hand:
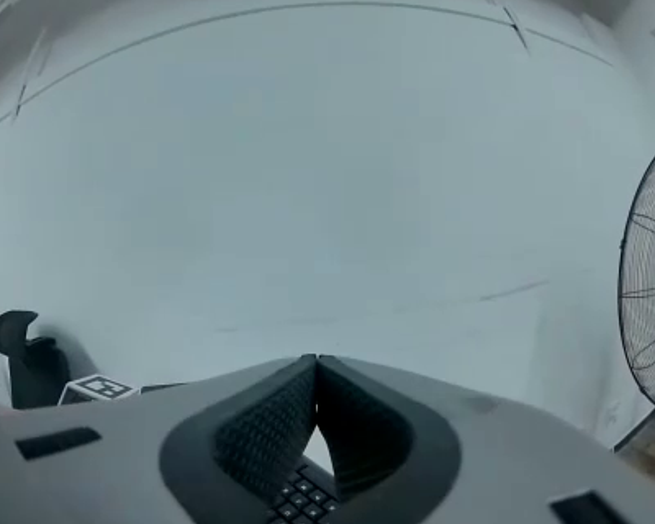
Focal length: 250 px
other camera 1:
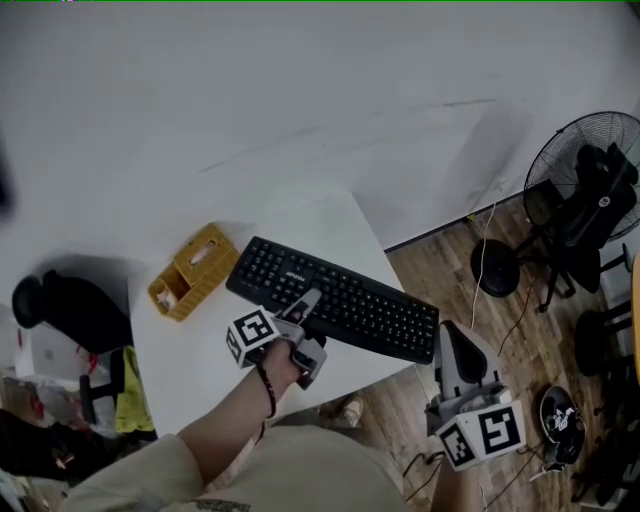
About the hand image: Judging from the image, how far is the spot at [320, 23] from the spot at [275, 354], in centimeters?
103.4
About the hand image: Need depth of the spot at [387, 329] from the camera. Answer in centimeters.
64.0
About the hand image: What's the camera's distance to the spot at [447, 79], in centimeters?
63.6
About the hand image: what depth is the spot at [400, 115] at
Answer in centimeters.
63.0
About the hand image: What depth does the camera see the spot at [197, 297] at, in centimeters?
60.9
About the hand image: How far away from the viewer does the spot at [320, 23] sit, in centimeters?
60.9
